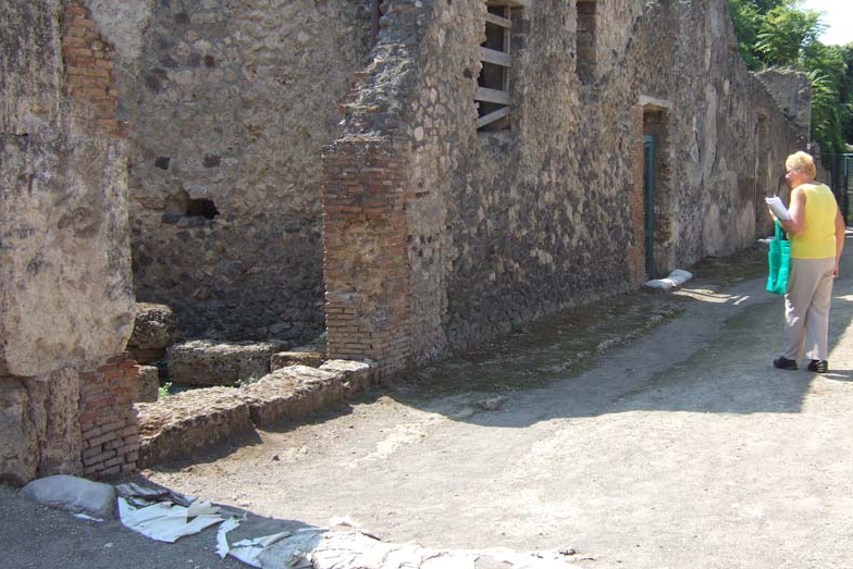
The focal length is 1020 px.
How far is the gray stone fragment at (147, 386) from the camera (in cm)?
758.2
